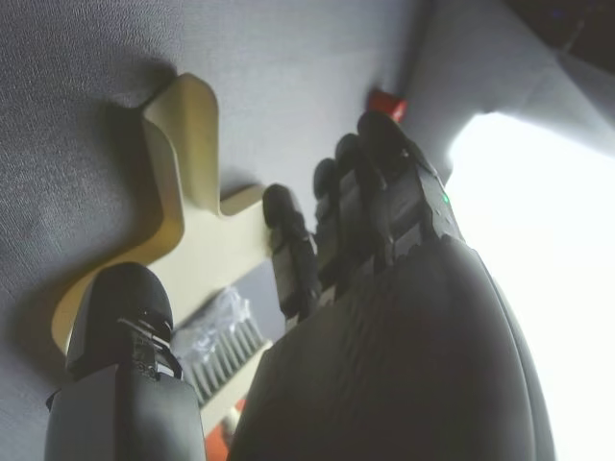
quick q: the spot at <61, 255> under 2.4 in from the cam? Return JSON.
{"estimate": false}
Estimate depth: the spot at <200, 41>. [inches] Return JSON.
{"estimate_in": 5.7}
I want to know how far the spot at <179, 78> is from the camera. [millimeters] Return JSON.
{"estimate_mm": 143}
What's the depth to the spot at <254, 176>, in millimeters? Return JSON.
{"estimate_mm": 232}
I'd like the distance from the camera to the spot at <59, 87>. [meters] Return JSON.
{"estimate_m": 0.111}
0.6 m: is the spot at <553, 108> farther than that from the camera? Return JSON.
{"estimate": false}
